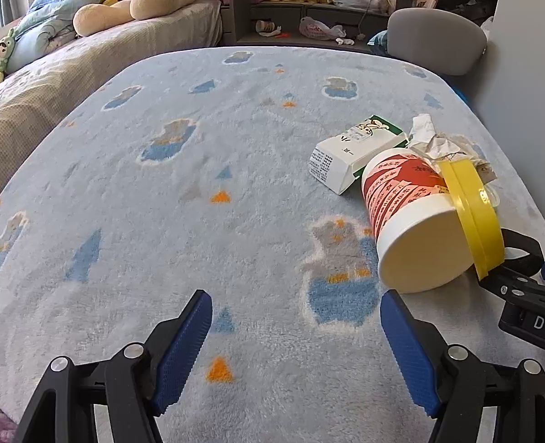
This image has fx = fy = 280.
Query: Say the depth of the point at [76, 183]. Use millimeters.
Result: 246 mm
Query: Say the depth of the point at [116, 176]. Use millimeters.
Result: 247 mm
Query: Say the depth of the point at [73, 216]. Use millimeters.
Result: 215 mm
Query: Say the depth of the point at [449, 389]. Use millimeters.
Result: 55 mm
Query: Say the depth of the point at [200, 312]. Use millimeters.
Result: 105 mm
